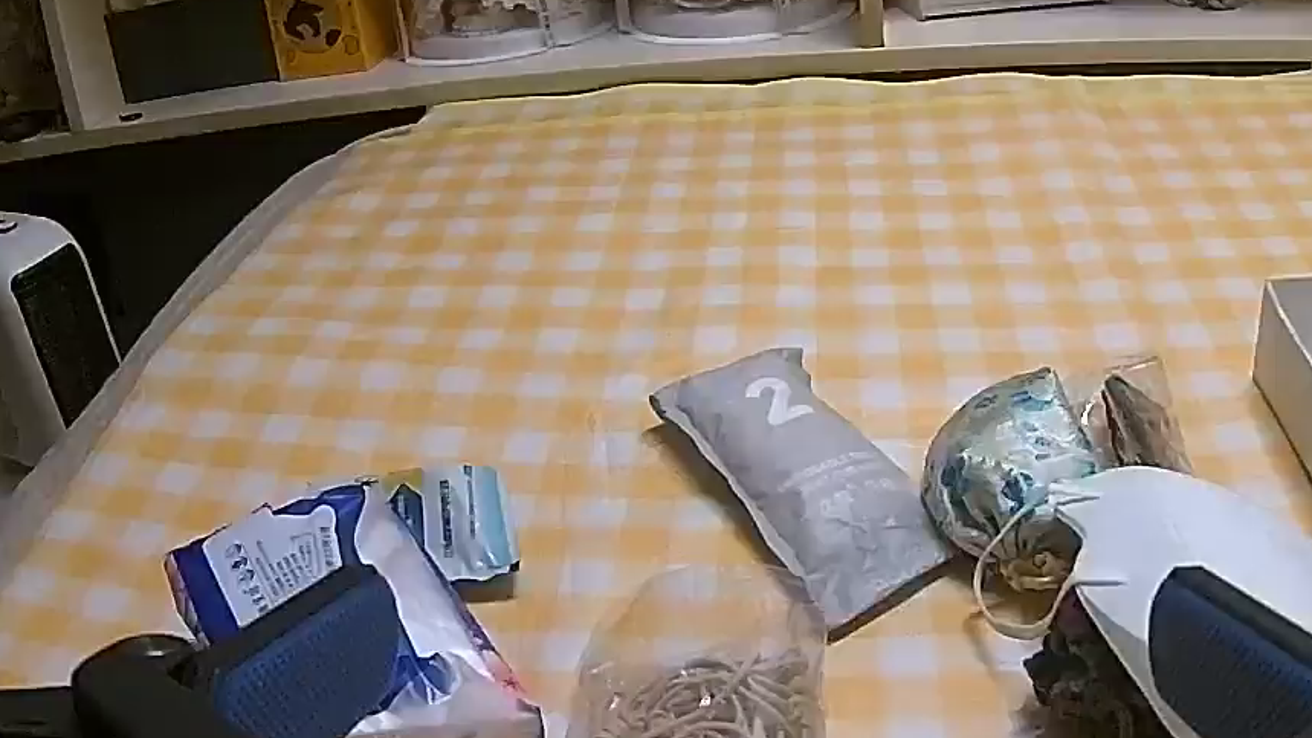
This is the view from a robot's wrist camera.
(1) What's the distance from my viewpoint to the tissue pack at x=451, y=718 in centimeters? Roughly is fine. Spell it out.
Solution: Thirty-two centimetres
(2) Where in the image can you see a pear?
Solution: Not in the image
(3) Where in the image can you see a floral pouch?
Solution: x=1007, y=449
